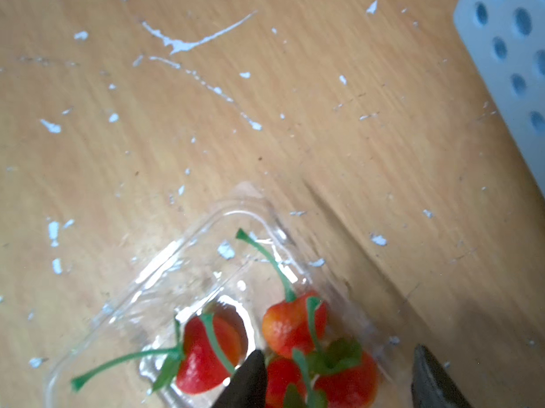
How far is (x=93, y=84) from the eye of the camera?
0.170 meters

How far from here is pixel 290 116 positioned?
146 mm

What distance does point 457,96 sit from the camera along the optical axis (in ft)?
0.418

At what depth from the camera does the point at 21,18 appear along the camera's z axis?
18.4cm

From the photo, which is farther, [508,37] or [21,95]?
[21,95]

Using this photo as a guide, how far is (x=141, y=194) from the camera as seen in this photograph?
0.520 ft

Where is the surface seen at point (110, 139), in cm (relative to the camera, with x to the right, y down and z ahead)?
(-7.8, -3.1, 16.5)

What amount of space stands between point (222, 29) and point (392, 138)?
10.1cm

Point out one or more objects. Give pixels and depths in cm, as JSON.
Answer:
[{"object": "clamshell box", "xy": [158, 300], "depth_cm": 15.1}, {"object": "strawberries", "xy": [287, 326], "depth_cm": 12.2}, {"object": "table", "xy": [223, 115], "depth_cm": 15.3}]

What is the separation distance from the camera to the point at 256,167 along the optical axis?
0.482 ft

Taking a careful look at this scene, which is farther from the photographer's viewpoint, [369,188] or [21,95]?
[21,95]

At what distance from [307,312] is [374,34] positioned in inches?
5.01

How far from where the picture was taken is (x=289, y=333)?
0.400 ft

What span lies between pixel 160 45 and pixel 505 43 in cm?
15.8

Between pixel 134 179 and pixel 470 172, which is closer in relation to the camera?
pixel 470 172

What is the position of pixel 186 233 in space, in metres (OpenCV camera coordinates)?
(-0.038, 0.012, 0.151)

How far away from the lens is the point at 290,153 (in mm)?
143
